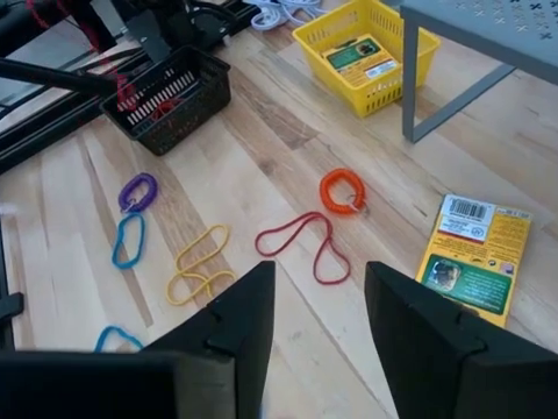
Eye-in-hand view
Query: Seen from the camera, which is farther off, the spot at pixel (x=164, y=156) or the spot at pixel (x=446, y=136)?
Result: spot at pixel (x=164, y=156)
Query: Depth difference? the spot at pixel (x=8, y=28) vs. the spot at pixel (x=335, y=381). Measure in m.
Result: 0.490
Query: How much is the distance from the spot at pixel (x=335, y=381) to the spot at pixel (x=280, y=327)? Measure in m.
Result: 0.064
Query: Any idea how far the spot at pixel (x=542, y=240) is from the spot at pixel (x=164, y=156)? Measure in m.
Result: 0.429
